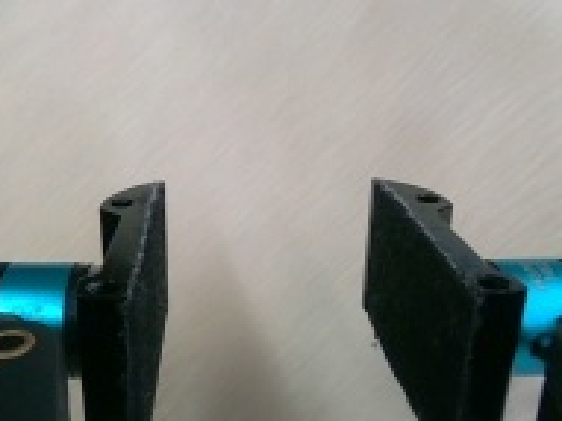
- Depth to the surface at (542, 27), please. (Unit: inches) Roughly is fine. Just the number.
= 8
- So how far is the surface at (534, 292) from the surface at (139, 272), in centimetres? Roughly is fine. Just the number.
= 5
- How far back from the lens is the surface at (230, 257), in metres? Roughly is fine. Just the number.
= 0.16
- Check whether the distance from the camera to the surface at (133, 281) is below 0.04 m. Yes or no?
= no
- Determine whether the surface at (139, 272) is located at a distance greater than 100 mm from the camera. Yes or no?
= no
